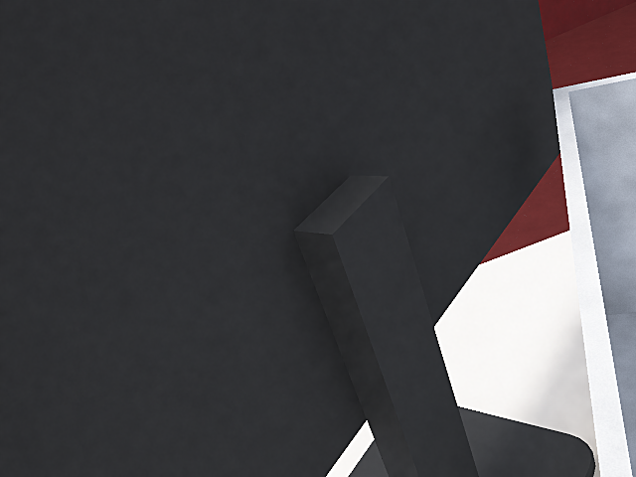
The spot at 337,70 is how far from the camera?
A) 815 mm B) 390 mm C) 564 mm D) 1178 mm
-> B
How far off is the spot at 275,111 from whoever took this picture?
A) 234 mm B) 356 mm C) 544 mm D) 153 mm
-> B
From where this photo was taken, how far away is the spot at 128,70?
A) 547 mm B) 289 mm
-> B
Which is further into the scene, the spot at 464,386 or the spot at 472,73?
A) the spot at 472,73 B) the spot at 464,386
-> B
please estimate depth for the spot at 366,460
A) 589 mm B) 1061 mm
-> A
